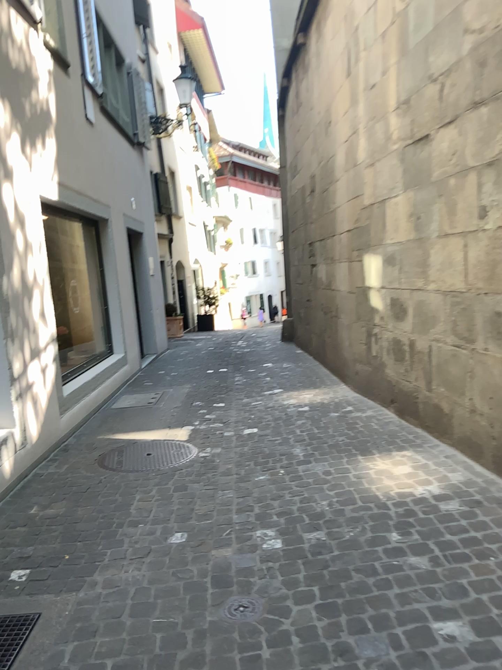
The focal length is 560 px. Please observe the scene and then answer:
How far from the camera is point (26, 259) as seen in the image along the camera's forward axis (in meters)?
4.23

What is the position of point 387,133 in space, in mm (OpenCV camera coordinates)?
(1045, -1543, 4309)

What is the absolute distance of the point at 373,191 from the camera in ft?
15.4

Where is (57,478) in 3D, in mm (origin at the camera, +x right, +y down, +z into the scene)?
(-1302, 976, 3725)

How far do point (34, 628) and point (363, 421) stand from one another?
291 centimetres

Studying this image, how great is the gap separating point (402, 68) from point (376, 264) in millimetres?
1506

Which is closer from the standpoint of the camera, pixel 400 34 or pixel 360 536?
pixel 360 536

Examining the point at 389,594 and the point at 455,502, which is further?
the point at 455,502

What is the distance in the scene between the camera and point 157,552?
267cm

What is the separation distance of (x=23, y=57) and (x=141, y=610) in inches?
160

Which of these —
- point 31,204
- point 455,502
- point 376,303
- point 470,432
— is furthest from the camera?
point 376,303

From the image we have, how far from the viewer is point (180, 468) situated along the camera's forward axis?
3.80 metres

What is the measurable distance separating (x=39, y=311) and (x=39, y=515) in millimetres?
1679

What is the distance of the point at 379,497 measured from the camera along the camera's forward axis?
9.82 feet

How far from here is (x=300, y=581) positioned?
2.30 metres

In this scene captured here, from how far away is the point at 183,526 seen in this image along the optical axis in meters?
2.92

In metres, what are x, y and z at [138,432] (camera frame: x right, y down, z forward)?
(-0.97, 0.84, 4.75)

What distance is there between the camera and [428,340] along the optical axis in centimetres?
382

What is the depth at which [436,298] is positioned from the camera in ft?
12.0

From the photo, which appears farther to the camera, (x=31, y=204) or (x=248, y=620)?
(x=31, y=204)

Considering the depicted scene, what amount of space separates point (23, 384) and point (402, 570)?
9.51ft

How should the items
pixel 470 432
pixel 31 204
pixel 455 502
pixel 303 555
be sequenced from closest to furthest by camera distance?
1. pixel 303 555
2. pixel 455 502
3. pixel 470 432
4. pixel 31 204

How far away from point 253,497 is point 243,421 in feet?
5.57
